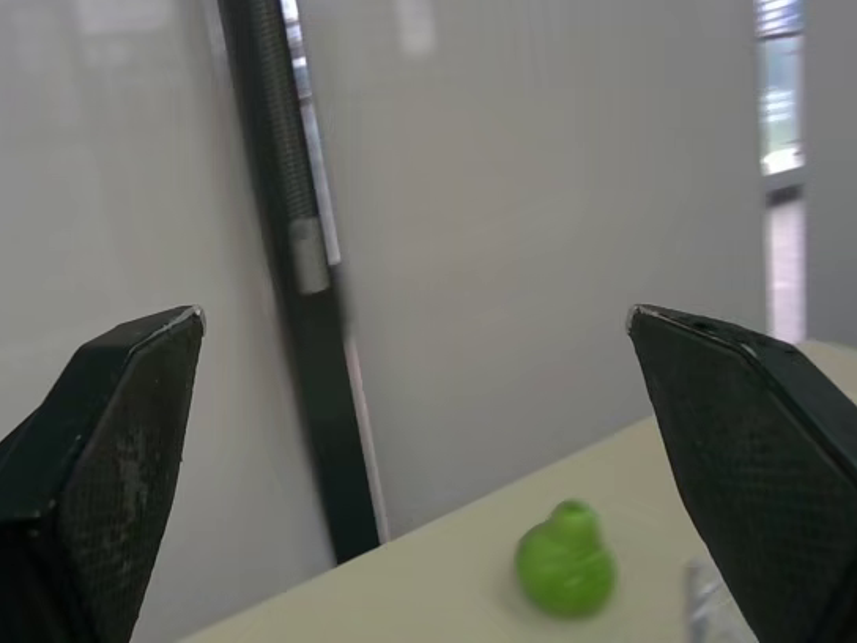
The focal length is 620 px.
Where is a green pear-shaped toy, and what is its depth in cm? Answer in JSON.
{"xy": [567, 572], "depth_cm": 43.4}
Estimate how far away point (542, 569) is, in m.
0.446
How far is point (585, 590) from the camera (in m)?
0.429
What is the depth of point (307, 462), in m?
0.685
